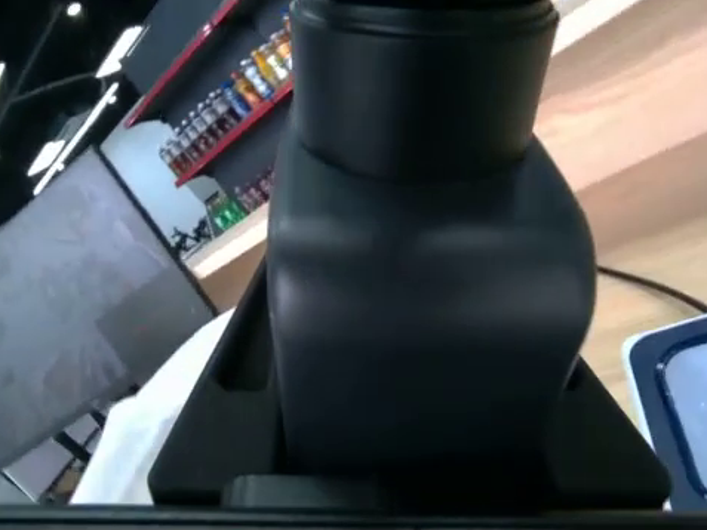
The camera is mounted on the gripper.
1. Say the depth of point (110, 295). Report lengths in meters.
Looks like 0.653 meters.
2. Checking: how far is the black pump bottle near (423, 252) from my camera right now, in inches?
Depth: 2.2 inches.
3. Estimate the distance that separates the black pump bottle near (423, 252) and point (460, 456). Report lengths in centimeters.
Looks like 3.4 centimeters.
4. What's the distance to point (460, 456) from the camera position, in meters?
About 0.070 meters.
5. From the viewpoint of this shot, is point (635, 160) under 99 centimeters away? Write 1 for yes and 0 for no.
1
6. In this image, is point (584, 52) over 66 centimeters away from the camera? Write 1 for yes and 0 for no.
0
